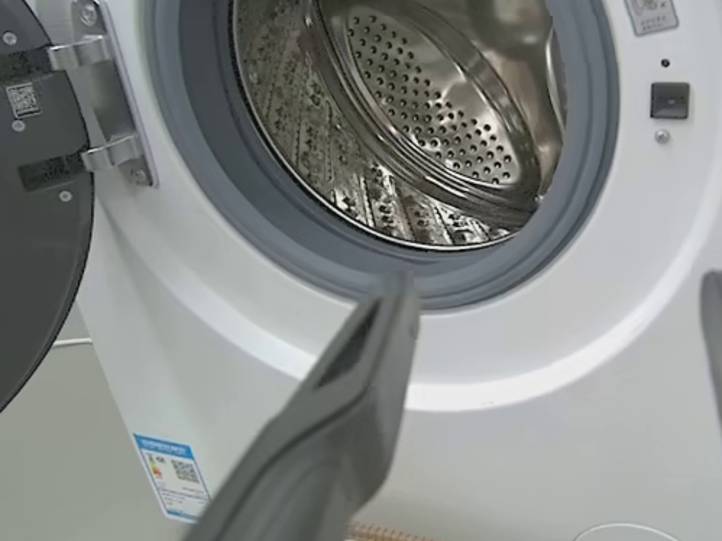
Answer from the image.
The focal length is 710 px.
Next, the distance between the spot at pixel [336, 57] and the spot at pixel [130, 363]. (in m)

Roughly 0.431 meters.

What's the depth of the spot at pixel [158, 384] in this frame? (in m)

Roughly 0.714 meters.

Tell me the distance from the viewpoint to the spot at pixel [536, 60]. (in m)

Roughly 0.791 meters.

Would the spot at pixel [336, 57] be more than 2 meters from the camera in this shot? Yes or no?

No.

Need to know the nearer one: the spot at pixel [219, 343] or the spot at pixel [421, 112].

The spot at pixel [219, 343].

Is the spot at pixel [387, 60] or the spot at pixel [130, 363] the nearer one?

The spot at pixel [130, 363].

